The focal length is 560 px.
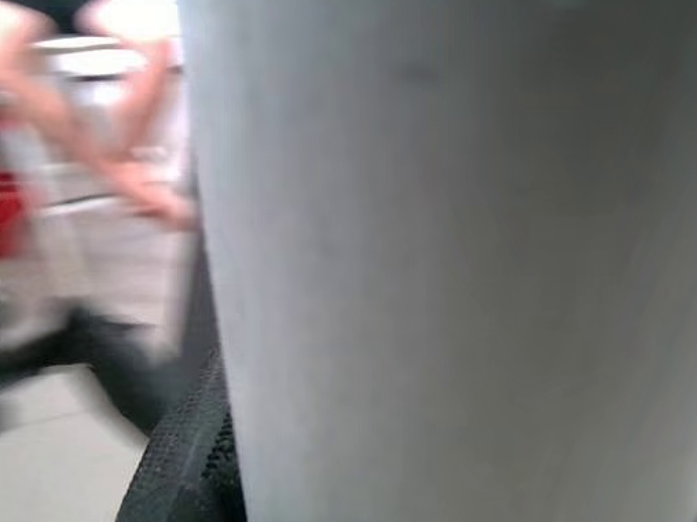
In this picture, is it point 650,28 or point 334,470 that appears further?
point 334,470

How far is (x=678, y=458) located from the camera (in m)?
0.056

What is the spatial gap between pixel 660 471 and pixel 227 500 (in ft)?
0.150

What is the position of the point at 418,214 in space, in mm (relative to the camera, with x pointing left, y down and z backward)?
(-5, -3, -41)

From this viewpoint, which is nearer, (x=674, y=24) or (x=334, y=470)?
(x=674, y=24)

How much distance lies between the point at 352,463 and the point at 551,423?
20 mm

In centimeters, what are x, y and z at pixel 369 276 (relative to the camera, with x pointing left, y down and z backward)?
(-0.2, 0.1, -4.4)

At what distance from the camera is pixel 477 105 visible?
0.122ft

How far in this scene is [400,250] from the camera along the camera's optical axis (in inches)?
1.68

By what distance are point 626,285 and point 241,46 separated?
35mm

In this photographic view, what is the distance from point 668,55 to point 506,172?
0.042 ft

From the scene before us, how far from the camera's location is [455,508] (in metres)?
0.057

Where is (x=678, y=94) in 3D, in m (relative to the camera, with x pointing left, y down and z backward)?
(-0.022, -0.011, -0.037)

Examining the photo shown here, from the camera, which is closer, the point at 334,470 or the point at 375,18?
the point at 375,18

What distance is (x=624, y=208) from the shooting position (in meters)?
0.041

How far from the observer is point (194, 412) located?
0.067 m

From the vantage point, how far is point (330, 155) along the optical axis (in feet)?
0.132

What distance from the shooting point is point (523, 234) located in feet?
0.136

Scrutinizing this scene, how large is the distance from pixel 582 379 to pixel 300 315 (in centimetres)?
2.5

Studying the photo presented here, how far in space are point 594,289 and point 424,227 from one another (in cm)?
1.5

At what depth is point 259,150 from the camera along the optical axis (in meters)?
0.043
